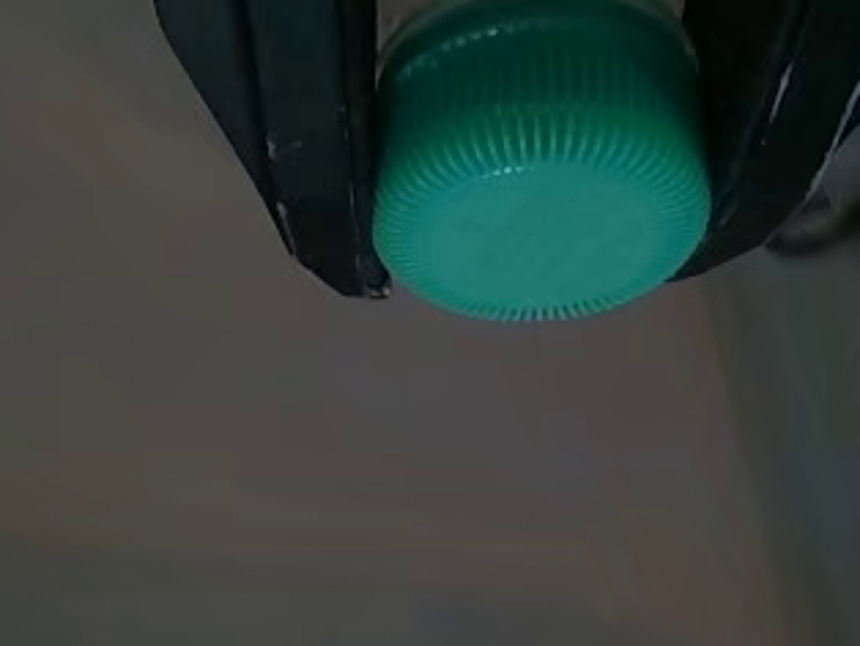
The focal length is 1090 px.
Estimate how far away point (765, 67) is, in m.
0.076
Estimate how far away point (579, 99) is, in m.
0.078
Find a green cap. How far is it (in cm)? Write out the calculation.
Pixel: (540, 154)
Endpoints: (382, 146), (699, 146)
Apparent size = 699 − 382 = 317 px
Physical size ≈ 2.4 cm
Distance from the camera = focal length × physical size / apparent size = 1090 × 2.4 / 317 = 8.3 cm
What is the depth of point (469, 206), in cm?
8.3
